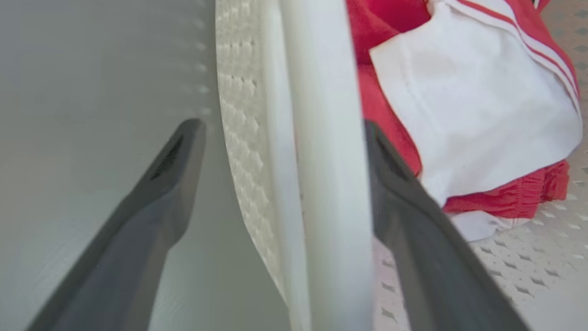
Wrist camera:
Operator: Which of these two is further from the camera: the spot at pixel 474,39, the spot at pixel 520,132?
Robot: spot at pixel 520,132
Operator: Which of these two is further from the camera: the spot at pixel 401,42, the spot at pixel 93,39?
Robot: spot at pixel 93,39
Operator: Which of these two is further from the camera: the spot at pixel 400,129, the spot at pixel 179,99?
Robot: spot at pixel 179,99
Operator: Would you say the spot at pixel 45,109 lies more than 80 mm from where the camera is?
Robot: Yes.
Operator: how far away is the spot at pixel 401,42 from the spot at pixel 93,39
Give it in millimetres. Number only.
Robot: 139
